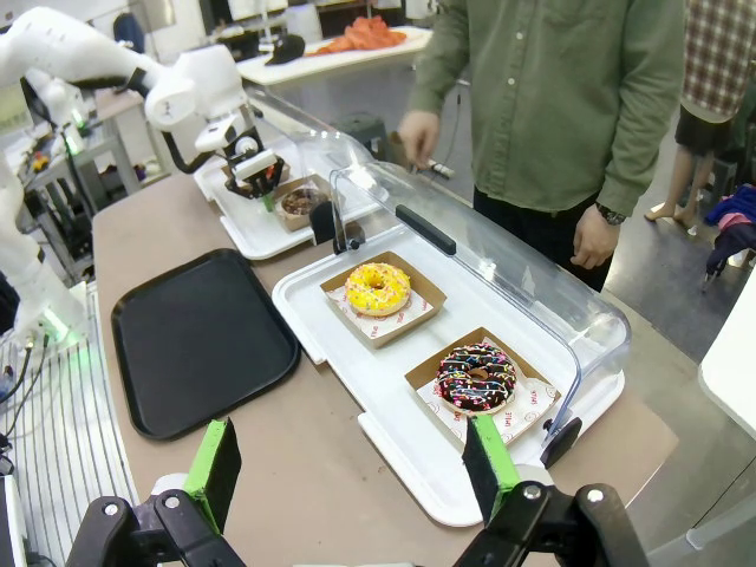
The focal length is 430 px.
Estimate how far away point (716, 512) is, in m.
0.882
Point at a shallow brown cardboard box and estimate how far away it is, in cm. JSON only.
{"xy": [421, 284], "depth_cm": 62.4}
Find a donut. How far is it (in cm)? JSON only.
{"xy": [376, 286], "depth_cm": 62.5}
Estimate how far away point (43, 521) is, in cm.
49.9
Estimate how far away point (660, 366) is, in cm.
132.3
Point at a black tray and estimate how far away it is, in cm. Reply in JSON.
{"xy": [203, 339], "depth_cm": 61.6}
